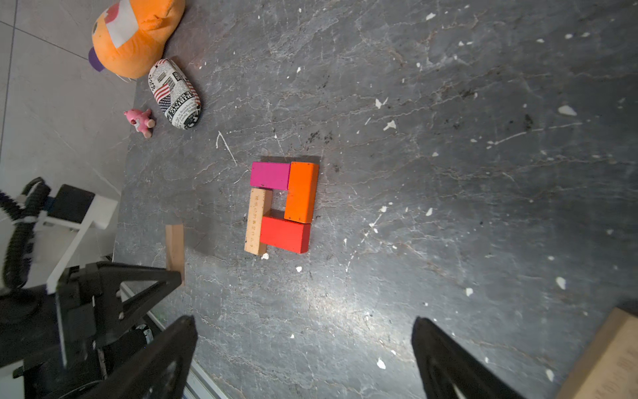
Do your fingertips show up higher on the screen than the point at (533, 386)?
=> Yes.
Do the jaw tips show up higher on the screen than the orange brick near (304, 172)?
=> No.
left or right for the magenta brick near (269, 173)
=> Measured against the claw, the magenta brick near (269, 173) lies left.
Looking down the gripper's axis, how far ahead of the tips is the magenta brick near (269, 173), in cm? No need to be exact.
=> Moving straight along its axis, the tool tip reaches the level of the magenta brick near (269, 173) after 19 cm.
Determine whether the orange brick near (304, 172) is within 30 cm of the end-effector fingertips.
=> yes
